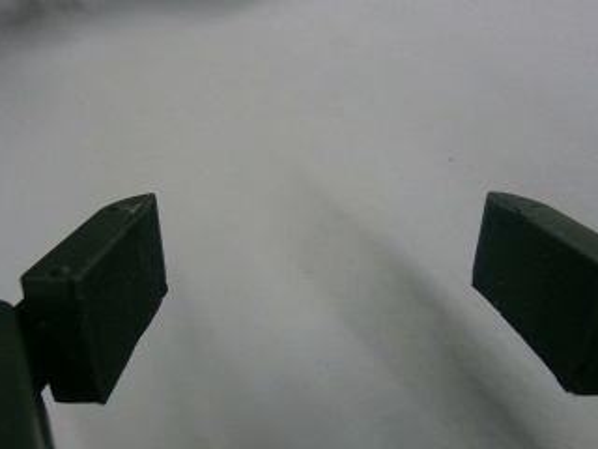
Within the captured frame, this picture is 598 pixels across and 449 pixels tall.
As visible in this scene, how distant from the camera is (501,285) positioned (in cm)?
9.2

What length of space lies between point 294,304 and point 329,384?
0.095ft

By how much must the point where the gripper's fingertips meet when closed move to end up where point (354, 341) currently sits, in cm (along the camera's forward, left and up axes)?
(2.1, -1.1, -3.2)

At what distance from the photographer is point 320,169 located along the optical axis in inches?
6.43

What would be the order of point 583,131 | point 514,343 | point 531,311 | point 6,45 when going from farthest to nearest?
point 6,45 > point 583,131 > point 514,343 > point 531,311

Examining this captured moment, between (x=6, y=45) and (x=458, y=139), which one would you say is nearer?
(x=458, y=139)

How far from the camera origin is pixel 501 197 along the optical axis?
9.3cm

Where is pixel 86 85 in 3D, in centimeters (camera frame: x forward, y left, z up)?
(22.0, 11.7, 7.7)

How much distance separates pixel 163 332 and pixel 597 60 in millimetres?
192

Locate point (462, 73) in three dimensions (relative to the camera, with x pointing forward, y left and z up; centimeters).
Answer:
(16.6, -6.6, 6.1)

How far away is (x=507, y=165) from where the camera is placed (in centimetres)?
14.6

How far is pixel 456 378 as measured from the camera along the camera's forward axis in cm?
12.2

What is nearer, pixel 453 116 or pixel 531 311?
pixel 531 311

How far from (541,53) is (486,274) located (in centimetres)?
11.5

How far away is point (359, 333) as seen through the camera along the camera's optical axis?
0.13 meters

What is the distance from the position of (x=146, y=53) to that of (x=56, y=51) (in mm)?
67

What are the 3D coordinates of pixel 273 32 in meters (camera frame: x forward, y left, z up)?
(0.202, 0.013, 0.095)

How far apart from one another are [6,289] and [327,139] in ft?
0.51

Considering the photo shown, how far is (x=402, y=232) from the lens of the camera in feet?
0.47

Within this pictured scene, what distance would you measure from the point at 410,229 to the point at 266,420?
0.263 feet

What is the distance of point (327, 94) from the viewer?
17.8 cm

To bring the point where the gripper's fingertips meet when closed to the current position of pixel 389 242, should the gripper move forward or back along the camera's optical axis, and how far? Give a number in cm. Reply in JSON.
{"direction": "forward", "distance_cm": 3.2}

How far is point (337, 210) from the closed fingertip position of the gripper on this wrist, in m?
0.04

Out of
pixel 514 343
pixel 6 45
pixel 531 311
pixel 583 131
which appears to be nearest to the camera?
pixel 531 311

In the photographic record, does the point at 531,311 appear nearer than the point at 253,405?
Yes

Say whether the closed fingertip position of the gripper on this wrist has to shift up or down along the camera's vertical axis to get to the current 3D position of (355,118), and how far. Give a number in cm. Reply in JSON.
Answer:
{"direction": "up", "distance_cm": 5.0}

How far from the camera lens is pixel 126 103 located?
20.6cm
